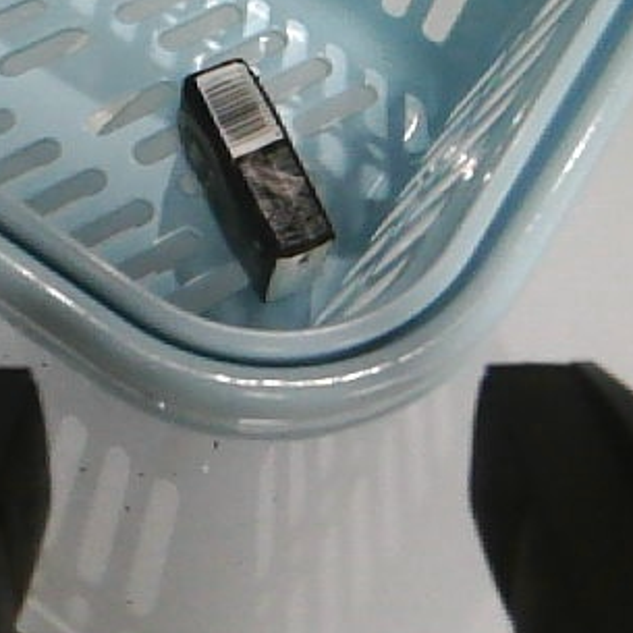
How long is the tissue at (x=256, y=177), as best you can tell? A rough figure will do.
8 cm
Now find how far the tissue at (x=256, y=177) is from the basket at (x=407, y=376). A rough figure will do.
15 cm
Which object lies further away from the lens, the tissue at (x=256, y=177) or the basket at (x=407, y=376)?
the tissue
